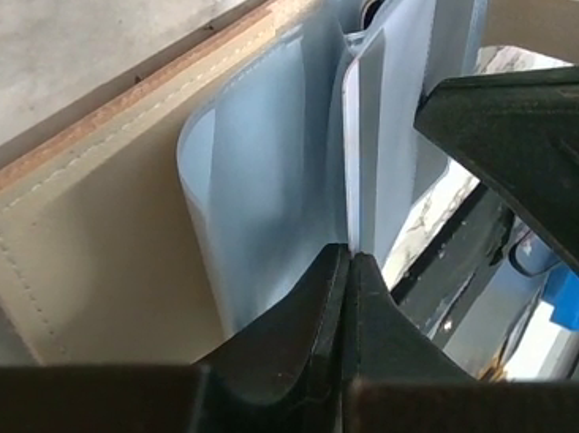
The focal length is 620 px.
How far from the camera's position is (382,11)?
0.13m

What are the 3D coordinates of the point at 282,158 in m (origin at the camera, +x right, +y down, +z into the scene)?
(-0.001, -0.012, 0.128)

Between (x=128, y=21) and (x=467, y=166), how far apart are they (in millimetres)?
108

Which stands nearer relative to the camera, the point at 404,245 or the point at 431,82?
the point at 431,82

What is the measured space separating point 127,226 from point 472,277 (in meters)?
0.31

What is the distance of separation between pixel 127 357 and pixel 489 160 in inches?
4.06

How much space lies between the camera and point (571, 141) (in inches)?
5.82

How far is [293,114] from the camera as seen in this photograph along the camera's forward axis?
0.410 feet

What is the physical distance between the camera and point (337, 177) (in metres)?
0.14

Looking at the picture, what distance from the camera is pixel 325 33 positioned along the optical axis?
124 mm

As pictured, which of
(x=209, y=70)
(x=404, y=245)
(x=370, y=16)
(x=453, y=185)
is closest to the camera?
(x=209, y=70)

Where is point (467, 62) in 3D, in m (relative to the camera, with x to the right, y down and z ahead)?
(0.054, -0.047, 0.182)

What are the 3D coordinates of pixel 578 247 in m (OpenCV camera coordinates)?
(0.079, 0.009, 0.162)

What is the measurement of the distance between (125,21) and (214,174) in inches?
1.21

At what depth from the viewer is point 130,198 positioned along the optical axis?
0.10 m

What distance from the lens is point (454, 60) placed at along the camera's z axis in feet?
0.57

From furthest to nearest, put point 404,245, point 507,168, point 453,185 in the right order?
point 453,185, point 404,245, point 507,168

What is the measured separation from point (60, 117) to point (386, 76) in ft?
0.26

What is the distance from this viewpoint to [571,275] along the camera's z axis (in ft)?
2.53

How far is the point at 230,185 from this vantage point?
0.12 m

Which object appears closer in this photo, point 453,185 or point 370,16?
point 370,16

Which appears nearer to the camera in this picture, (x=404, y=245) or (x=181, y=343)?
(x=181, y=343)

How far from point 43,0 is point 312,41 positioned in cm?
5.5
